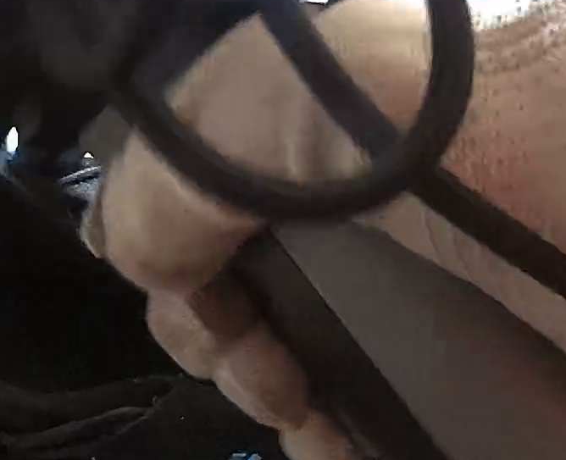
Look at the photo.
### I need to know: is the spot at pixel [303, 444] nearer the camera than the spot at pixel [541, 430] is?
No

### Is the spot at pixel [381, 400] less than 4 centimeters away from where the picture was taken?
No

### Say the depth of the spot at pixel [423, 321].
I'd estimate 8.6 centimeters.

